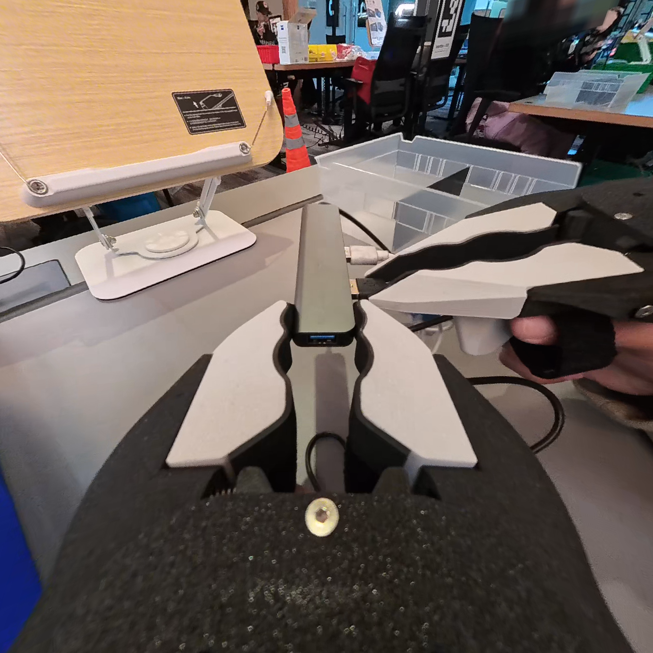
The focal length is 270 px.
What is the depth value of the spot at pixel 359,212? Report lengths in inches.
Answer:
About 15.4 in.
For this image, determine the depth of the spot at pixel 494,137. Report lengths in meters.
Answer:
Roughly 1.637 m.
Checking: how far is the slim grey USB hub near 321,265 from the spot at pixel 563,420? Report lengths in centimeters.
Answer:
They're about 22.5 cm apart.
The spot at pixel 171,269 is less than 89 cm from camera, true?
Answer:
Yes.
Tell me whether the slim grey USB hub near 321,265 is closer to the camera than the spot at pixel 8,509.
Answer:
Yes.
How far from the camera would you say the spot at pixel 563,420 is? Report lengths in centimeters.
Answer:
About 21.4 cm.
